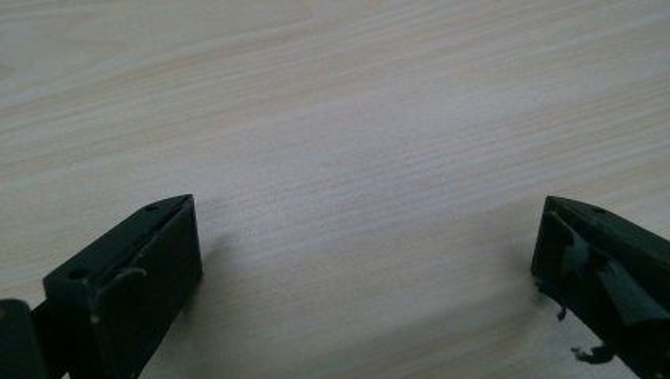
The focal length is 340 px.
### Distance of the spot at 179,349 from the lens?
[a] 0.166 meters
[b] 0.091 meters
[b] 0.091 meters

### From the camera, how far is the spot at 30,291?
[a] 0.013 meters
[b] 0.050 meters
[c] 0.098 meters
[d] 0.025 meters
[c] 0.098 meters

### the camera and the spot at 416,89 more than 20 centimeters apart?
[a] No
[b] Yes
[a] No

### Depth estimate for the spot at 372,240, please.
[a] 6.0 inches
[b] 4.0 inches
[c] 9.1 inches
[b] 4.0 inches

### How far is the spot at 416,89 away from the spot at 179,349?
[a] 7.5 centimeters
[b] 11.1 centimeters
[b] 11.1 centimeters

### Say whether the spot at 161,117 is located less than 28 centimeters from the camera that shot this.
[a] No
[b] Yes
[b] Yes

